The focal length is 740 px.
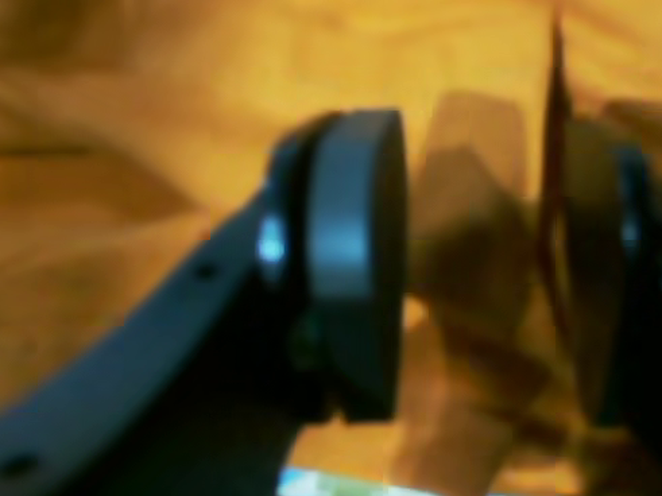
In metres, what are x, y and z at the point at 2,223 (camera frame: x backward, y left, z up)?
(-0.180, 0.071, 0.006)

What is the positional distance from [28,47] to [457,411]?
0.384 feet

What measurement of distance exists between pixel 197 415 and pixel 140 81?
0.103 metres

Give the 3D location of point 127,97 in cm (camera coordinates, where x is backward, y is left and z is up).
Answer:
(-16.2, 4.1, 3.1)

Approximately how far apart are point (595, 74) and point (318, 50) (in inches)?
2.17

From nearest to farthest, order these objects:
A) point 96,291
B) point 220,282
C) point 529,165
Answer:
point 220,282 < point 529,165 < point 96,291

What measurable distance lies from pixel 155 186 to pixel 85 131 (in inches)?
0.71

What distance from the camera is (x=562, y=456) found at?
0.134 metres

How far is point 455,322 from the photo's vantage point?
0.138 meters

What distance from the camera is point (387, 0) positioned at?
0.475 ft

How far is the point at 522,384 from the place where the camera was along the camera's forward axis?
13.7 centimetres

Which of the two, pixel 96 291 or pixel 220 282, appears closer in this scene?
pixel 220 282

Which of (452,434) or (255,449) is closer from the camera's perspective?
(255,449)

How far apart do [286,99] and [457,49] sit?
0.036 metres

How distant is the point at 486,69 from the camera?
13.5 centimetres

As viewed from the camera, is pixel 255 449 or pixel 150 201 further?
pixel 150 201

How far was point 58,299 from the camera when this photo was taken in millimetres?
167

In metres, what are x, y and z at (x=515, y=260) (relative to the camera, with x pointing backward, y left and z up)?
(-0.133, -0.034, -0.002)

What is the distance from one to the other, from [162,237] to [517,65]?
0.264 feet

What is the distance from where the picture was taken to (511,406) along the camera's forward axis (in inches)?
5.40

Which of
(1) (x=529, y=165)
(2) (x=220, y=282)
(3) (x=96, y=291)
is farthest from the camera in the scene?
(3) (x=96, y=291)

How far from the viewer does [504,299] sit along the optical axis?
0.135 m

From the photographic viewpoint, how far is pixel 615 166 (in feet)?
0.289
